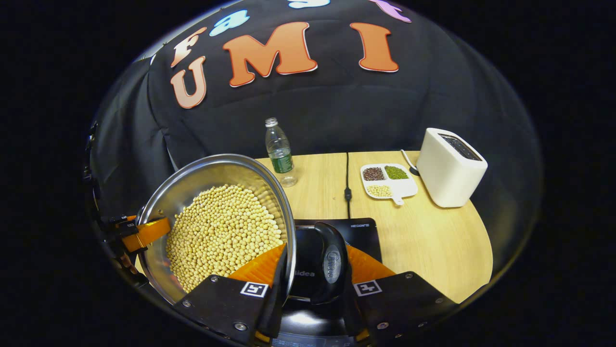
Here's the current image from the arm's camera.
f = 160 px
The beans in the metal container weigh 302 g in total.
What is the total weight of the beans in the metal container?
302 g
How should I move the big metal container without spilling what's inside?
Keep it level and move slowly.
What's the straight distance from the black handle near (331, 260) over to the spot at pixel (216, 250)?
160 mm
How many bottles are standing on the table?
There is one bottle on the table.
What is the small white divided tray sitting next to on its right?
It is next to a white boxy appliance.
